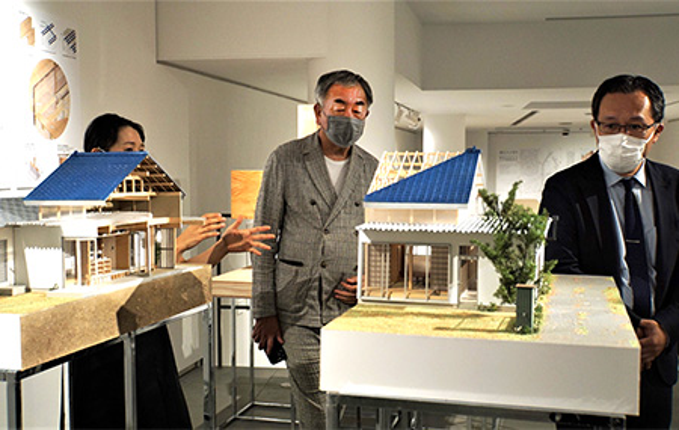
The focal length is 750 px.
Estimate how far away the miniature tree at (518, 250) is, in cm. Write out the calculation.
Edge pixels: (515, 181), (514, 303)
Physical size ≈ 37.7 cm
Size in pixels = sqrt((515 - 514)^2 + (303 - 181)^2) = 122 px
Depth = focal length * physical size / size in pixels = 750 * 37.7 / 122 = 231.8 cm
